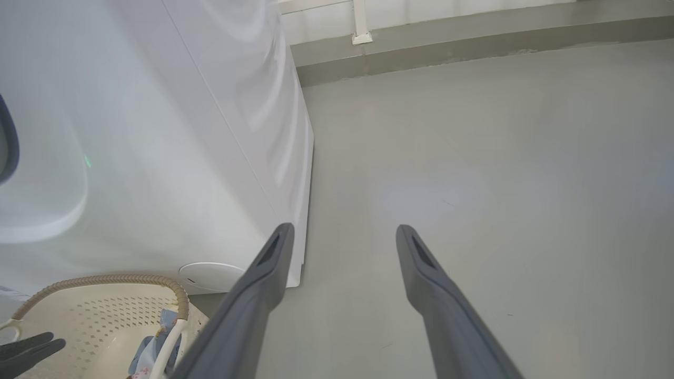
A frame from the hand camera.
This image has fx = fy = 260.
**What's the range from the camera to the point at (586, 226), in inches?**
It's roughly 14.9 in from the lens.

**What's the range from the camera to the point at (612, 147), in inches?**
It's roughly 18.6 in from the lens.

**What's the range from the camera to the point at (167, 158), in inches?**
It's roughly 7.9 in from the lens.

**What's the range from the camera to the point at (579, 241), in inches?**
It's roughly 14.4 in from the lens.

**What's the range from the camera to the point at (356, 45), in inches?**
It's roughly 33.1 in from the lens.

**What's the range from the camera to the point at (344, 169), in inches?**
It's roughly 22.4 in from the lens.

